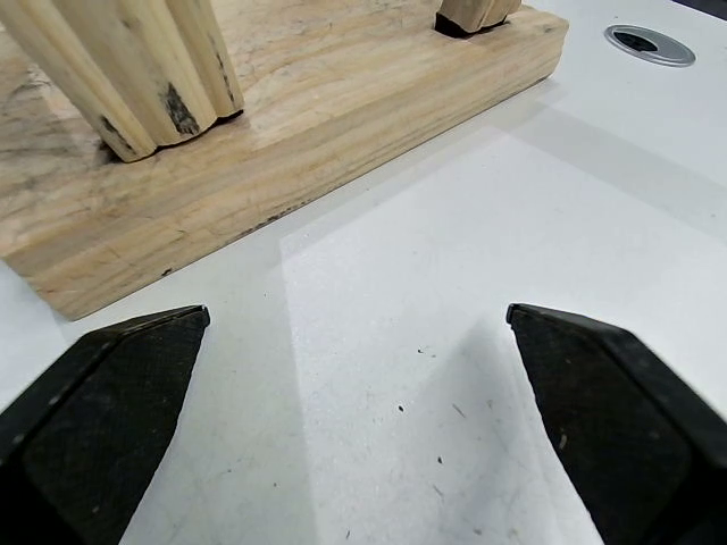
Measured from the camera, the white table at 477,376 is 3.8 inches away.
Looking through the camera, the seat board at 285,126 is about 4.3 inches away.
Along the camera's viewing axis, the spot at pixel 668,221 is 5.2 inches out.
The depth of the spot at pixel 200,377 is 3.7 inches.
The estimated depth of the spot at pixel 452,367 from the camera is 3.8 inches.
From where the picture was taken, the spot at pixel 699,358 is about 3.9 inches away.
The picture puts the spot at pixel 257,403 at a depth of 3.5 inches.
